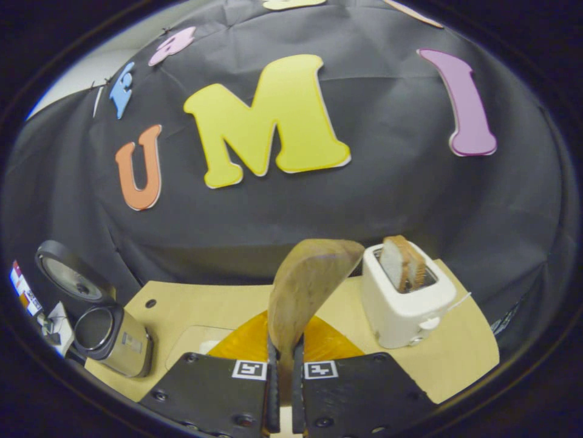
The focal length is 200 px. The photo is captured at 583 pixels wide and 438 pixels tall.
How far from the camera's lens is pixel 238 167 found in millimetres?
437

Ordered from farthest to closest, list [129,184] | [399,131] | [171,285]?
[171,285] > [129,184] > [399,131]

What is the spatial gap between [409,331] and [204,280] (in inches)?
26.34

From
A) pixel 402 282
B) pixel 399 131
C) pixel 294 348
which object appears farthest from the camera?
pixel 399 131

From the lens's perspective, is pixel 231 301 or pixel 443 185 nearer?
pixel 443 185

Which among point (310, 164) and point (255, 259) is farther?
point (255, 259)

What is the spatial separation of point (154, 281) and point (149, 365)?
1.806 feet

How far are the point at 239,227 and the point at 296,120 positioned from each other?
32.0 cm

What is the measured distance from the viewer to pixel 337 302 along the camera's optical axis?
0.452m

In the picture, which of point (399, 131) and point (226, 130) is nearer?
point (399, 131)

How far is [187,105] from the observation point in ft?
1.308

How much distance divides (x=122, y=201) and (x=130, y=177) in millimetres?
144

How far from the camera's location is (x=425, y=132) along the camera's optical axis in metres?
0.291

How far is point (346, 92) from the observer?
0.310 metres

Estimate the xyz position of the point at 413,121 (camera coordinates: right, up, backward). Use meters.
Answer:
(0.235, 0.219, -0.291)

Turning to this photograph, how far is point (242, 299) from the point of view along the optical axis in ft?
1.748

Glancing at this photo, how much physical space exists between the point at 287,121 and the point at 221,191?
0.247 meters

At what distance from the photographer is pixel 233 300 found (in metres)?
0.532

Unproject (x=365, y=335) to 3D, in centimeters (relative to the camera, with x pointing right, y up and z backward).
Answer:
(15.9, -26.7, -32.7)

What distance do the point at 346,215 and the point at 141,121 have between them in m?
0.736

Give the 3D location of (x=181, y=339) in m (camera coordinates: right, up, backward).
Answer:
(-0.292, -0.355, -0.379)

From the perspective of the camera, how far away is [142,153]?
1.658 feet

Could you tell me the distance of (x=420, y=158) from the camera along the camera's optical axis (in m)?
0.319
